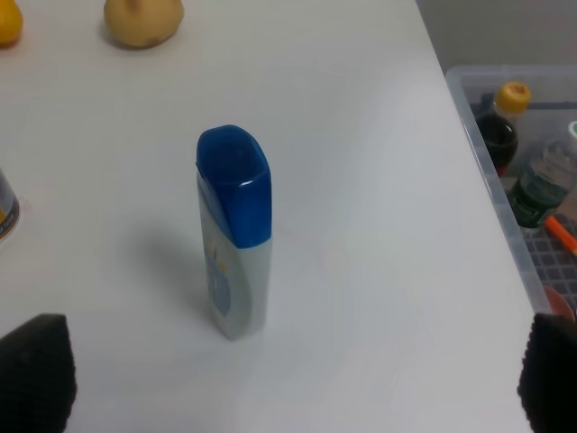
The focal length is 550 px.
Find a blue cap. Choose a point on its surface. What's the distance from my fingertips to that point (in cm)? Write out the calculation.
Where the fingertips would meet: at (301, 353), depth: about 12.0 cm
Blue cap: at (235, 233), depth: about 28.0 cm
Forward = object depth - fingertip depth = 28.0 - 12.0 = 16.0 cm
Right of the fingertips: about -3.0 cm
Down from the fingertips: about -2.2 cm
Straight-line distance = sqrt(forward^2 + right^2 + down^2) = sqrt(16.0^2 + (-3.0)^2 + (-2.2)^2) = 16.4 cm
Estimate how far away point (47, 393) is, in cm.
10.4
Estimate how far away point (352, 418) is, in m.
0.368
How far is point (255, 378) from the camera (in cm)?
37.8
